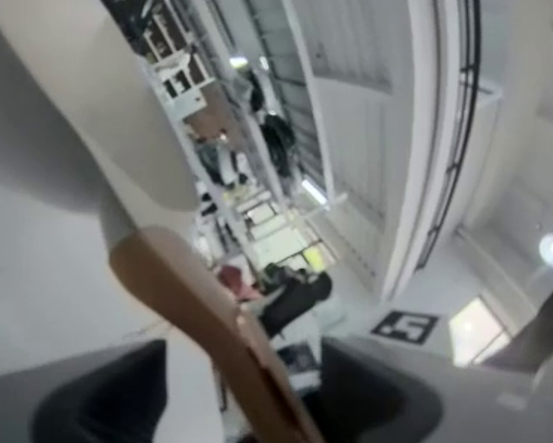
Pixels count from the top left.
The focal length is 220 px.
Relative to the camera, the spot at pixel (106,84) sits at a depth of 211 millimeters.
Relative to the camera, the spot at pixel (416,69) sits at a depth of 1306 millimeters.
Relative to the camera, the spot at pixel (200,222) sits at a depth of 2010 millimeters.
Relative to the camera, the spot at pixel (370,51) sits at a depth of 1804 millimeters.
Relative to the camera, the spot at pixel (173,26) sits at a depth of 3847 millimeters.
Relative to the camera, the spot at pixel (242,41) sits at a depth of 4035 millimeters.
